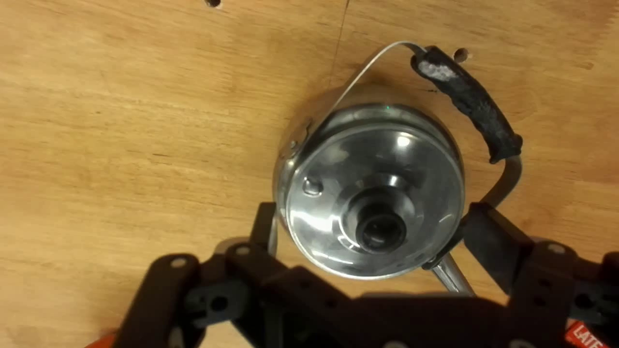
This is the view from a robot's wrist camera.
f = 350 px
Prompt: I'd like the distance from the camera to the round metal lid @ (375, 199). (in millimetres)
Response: About 175mm

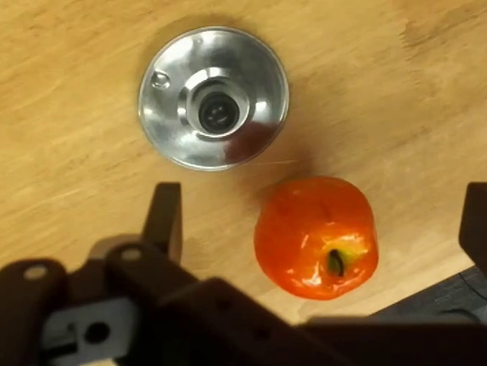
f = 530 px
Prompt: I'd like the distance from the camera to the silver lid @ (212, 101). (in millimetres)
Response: About 303mm

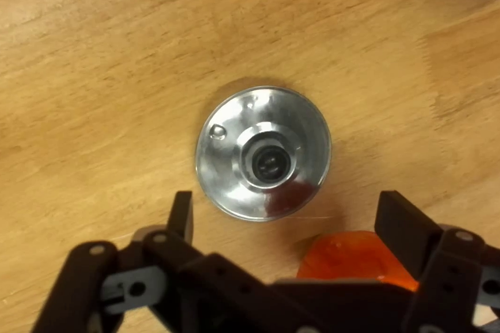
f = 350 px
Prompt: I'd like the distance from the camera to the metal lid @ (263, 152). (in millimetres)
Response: About 218mm

